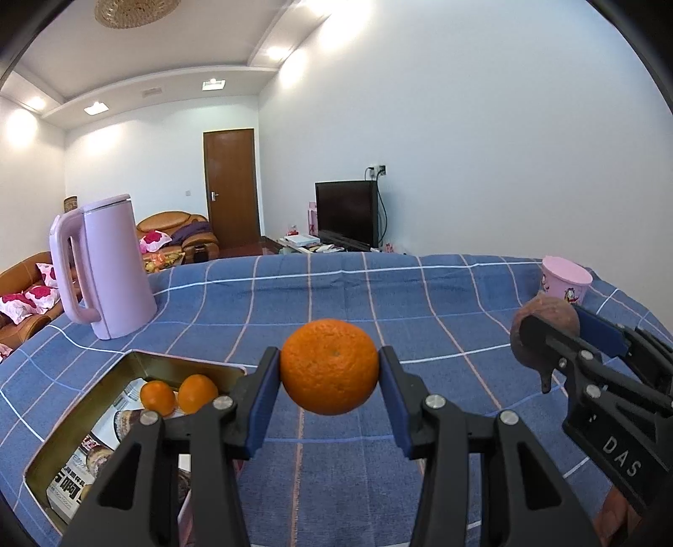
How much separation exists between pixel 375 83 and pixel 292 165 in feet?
5.31

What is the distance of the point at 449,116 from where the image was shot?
1.01 meters

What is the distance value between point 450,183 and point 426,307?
109.0cm

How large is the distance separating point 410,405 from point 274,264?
36.1 cm

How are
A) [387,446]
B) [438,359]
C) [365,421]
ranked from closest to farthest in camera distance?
[387,446] < [365,421] < [438,359]

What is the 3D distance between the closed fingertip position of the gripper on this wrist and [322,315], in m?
0.22

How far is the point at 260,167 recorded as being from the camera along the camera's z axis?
12.842ft

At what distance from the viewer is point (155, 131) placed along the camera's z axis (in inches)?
109.90

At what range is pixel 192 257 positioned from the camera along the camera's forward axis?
2804mm

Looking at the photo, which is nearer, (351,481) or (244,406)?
(244,406)

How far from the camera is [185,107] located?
9.564 feet

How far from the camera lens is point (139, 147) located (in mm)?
2737

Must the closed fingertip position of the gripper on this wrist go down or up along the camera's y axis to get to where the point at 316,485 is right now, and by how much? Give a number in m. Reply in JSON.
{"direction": "down", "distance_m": 0.098}

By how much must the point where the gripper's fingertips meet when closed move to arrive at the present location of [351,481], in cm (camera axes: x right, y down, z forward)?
(1.5, 9.6, 0.6)

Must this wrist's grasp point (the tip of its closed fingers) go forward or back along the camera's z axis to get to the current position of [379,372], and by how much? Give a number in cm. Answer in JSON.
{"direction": "back", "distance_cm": 2.3}

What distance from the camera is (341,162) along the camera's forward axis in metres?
1.94

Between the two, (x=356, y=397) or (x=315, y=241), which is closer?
(x=356, y=397)

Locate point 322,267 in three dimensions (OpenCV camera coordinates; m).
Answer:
(-0.010, -0.032, 0.399)

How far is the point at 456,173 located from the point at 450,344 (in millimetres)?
1163

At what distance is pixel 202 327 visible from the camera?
1.092 ft

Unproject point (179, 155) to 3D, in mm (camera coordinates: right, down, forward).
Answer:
(-2368, -2088, 3163)

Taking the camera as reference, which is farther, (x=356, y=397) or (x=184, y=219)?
(x=184, y=219)

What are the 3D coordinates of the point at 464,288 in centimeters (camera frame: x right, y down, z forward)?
(21.5, 0.1, 37.0)

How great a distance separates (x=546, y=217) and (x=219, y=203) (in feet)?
13.75

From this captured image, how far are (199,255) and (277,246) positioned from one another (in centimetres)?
120.8

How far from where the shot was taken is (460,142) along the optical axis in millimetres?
1014

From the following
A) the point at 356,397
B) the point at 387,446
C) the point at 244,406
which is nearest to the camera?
the point at 244,406
